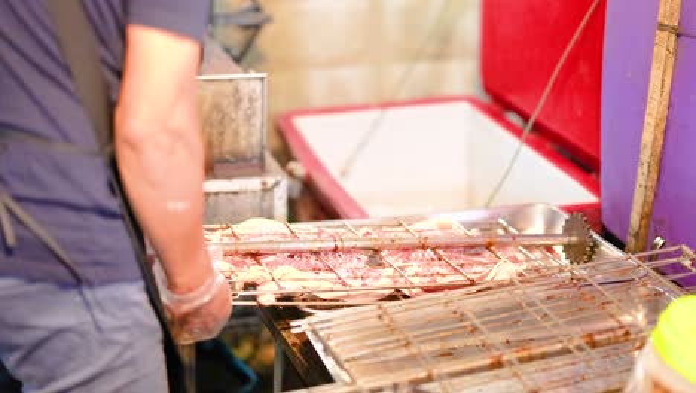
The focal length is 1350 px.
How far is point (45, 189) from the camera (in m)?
1.675
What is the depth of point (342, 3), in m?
3.072
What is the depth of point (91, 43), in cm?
166.4
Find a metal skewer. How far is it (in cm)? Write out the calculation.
Position in the image: (567, 238)
Edges: (216, 244), (591, 238)
Apparent size = sqrt((591 - 216)**2 + (244 - 238)**2) = 375 px
Actual size ~ 59.5 cm
Distance from the camera = focal length * actual size / apparent size = 1350 * 59.5 / 375 = 214.2 cm
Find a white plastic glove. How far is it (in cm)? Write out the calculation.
Position in the image: (195, 307)
Edges: (159, 295), (228, 317)
Apparent size = sqrt((228 - 159)**2 + (317 - 295)**2) = 72 px
Actual size ~ 9.7 cm
Distance from the camera = focal length * actual size / apparent size = 1350 * 9.7 / 72 = 181.9 cm
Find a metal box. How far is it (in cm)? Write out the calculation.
Position in the image: (234, 122)
Edges: (231, 75), (235, 173)
Apparent size = sqrt((235 - 231)**2 + (173 - 75)**2) = 98 px
Actual size ~ 17.3 cm
Distance from the camera = focal length * actual size / apparent size = 1350 * 17.3 / 98 = 238.3 cm
